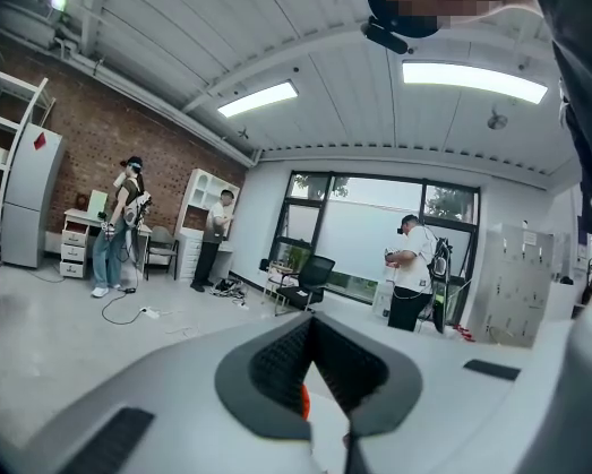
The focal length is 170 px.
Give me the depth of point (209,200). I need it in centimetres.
Point (209,200) appears at a camera distance of 290.6 cm.
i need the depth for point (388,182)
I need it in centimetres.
From where the picture was taken, point (388,182) is about 252.6 cm away.
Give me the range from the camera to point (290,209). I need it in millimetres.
Looking through the camera, point (290,209) is about 3433 mm away.
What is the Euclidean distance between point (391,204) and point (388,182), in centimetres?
As the crow flies, point (391,204) to point (388,182) is 38.4 cm.
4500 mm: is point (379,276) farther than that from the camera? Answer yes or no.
no
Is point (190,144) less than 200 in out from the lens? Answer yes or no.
yes
